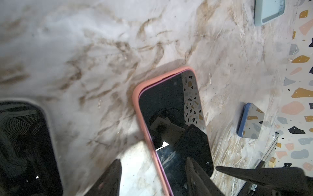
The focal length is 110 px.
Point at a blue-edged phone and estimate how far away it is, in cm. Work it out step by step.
Pixel: (250, 121)
Edges: (246, 137), (256, 106)
Size in pixels = sqrt((256 - 246)**2 + (137 - 106)**2) = 33 px
True size ~ 7.0 cm
Distance from the camera = focal length * true size / size in pixels = 110 * 7.0 / 33 = 23.3 cm
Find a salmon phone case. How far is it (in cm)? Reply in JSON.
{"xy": [136, 95], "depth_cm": 9.4}
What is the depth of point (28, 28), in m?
0.060
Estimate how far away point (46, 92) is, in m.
0.068
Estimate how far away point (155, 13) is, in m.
0.098
